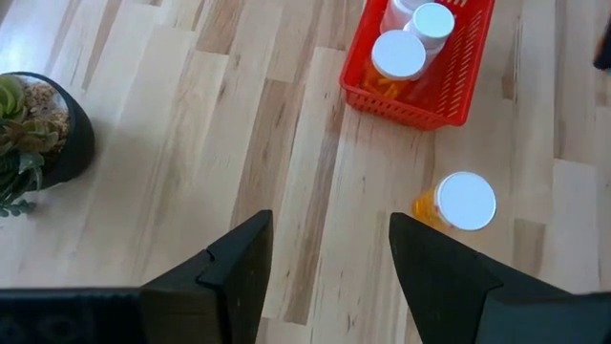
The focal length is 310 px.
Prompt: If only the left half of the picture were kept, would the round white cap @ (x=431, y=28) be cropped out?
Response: yes

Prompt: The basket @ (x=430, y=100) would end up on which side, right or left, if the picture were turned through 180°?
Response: left

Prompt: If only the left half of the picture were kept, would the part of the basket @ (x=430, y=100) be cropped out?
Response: yes

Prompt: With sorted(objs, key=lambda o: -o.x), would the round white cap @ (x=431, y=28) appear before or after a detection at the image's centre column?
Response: before

